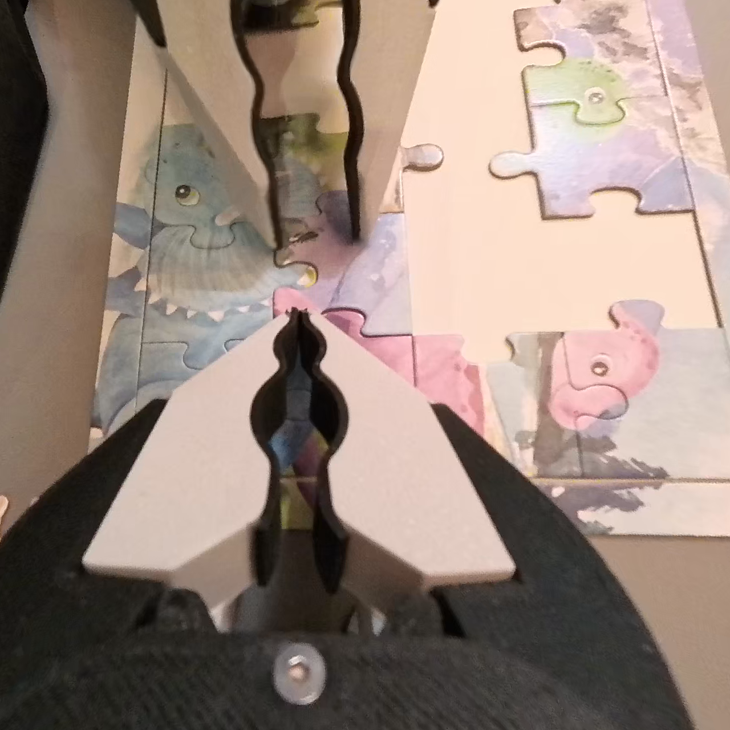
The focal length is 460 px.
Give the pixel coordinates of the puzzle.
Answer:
(376, 299)

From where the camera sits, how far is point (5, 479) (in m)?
0.14

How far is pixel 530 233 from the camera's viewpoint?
16.7 centimetres

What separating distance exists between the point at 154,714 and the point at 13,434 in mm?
143

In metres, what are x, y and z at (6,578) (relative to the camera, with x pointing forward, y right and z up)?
(0.057, -0.049, -0.029)

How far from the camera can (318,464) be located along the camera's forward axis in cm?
14.6

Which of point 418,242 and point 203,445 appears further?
point 418,242

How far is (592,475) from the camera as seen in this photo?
0.15 m

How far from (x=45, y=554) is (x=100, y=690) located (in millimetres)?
24

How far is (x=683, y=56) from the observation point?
7.22 inches

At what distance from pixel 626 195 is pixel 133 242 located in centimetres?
17.7

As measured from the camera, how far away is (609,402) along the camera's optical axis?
0.15 metres

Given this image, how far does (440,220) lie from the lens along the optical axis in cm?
16.7

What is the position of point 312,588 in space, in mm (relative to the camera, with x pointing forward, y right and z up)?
(138, -17, -67)

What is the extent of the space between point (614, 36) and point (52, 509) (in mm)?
236

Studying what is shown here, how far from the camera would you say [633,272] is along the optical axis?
165 millimetres
